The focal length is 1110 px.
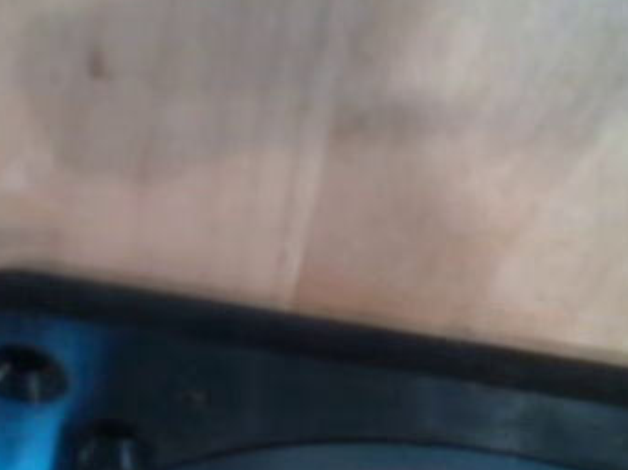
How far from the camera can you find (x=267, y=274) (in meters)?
0.133

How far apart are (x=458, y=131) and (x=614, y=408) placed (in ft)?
0.141

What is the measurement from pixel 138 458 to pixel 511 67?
0.072m

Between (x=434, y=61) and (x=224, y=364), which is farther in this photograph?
(x=224, y=364)

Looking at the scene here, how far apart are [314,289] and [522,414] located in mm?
30

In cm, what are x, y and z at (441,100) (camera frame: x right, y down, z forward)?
(1.3, -1.3, 11.5)

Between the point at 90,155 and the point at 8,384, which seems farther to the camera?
the point at 8,384

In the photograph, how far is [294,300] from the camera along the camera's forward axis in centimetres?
13.6

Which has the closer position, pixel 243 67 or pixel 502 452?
pixel 243 67

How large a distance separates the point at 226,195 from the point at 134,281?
1.9cm

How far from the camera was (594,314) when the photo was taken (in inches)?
5.31

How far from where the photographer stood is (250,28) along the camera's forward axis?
0.359 feet

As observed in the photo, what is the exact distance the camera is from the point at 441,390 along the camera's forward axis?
5.39 inches

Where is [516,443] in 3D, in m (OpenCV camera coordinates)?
(0.025, 0.026, 0.139)

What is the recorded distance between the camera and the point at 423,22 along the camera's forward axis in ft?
0.356

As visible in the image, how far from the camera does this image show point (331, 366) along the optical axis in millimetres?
135

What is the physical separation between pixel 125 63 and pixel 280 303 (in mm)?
38

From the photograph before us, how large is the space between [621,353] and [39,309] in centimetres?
7.1

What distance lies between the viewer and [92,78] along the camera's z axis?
114mm

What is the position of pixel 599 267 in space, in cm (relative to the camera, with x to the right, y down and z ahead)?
(3.2, 0.4, 13.0)

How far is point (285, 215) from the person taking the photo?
0.414ft
